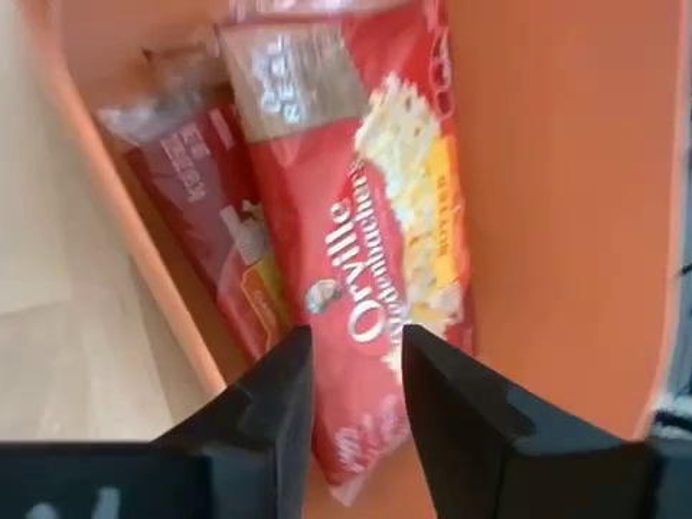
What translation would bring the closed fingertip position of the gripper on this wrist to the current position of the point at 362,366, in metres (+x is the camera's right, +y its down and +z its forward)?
(0.002, 0.021, 0.066)

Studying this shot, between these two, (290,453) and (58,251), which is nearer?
(290,453)

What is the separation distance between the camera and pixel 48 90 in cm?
14.4

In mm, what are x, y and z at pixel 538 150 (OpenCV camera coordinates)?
(87, -49, 217)

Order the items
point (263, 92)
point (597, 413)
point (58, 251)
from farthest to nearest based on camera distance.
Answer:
point (597, 413), point (58, 251), point (263, 92)

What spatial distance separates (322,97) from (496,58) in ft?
0.35

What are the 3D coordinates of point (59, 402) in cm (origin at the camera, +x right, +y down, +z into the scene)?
(-10.6, 5.3, 16.5)

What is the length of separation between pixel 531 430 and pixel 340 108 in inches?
4.33

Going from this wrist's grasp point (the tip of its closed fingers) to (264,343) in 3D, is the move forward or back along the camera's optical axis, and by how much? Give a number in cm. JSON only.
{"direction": "forward", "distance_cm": 4.8}

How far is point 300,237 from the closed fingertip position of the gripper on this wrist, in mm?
47

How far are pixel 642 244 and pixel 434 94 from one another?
0.12m

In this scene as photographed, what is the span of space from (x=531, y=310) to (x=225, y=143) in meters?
0.18

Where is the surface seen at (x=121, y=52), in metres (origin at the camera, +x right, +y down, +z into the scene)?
(-0.077, -0.071, 0.155)

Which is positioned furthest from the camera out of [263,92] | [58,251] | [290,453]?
[58,251]

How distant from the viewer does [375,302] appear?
0.17 meters

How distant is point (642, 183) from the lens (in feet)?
0.65

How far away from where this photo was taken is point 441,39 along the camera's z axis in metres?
0.17

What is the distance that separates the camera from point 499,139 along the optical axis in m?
0.23

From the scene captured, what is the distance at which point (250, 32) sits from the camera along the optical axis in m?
0.13

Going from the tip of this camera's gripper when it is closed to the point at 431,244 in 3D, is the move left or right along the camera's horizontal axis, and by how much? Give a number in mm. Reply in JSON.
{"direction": "right", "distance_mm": 30}

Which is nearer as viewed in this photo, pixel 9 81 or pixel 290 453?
pixel 290 453

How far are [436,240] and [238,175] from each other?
0.283ft

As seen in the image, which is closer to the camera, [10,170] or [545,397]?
[10,170]

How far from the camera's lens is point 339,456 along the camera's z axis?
0.18 metres

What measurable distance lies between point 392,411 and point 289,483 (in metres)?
0.13

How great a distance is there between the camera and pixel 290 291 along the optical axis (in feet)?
0.50

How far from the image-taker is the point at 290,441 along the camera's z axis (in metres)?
0.07
